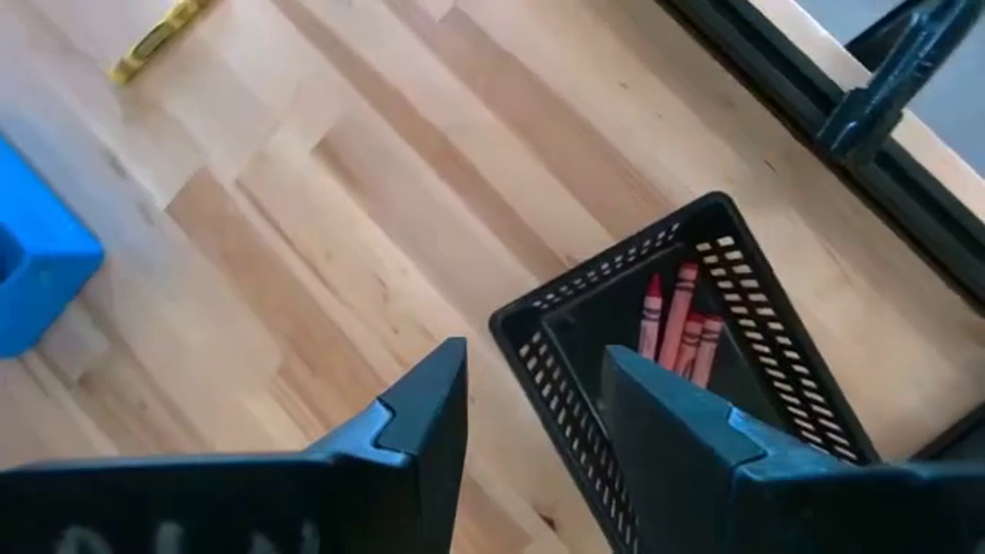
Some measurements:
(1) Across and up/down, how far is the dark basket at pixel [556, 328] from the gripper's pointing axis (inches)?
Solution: 0.7 in to the right, 2.5 in down.
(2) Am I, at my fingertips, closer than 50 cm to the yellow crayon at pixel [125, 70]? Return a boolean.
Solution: True
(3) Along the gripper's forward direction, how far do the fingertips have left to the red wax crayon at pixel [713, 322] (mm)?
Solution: Approx. 130 mm.
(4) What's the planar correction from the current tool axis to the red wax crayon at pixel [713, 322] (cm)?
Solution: 9.6 cm to the right, 5.3 cm down.
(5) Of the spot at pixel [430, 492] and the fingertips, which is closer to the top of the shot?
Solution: The fingertips.
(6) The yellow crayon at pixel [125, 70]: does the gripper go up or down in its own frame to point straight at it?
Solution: Up.
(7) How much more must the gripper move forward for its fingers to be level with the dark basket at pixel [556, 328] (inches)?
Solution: Approx. 5.6 in.
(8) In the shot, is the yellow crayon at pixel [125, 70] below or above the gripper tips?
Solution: Above.
